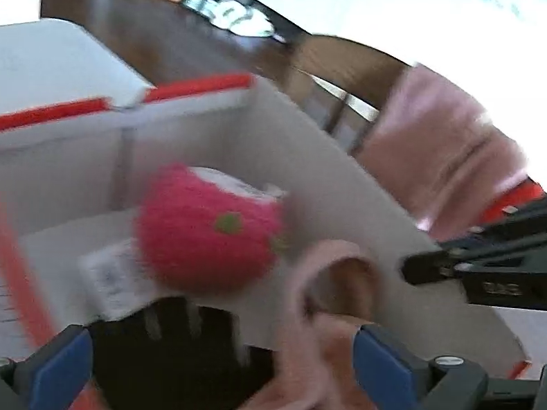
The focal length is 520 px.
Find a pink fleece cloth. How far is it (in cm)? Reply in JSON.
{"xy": [434, 149], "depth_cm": 62.6}
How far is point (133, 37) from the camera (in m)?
2.17
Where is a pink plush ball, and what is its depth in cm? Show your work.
Location: (207, 230)
Edges: (139, 211), (276, 256)
Span in the image = √((276 - 139)² + (256 - 211)²) = 144 px
Actual span ≈ 9.1 cm
Distance from the camera = focal length · actual span / span in the image = 520 · 9.1 / 144 = 32.9 cm
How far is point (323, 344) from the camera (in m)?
0.28
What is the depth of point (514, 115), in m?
1.59
